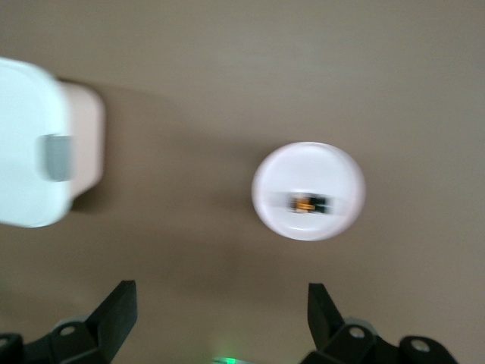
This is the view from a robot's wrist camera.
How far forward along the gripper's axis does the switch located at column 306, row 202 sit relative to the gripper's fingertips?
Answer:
35.1 cm ahead.
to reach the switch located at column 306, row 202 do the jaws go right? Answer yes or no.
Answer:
Yes
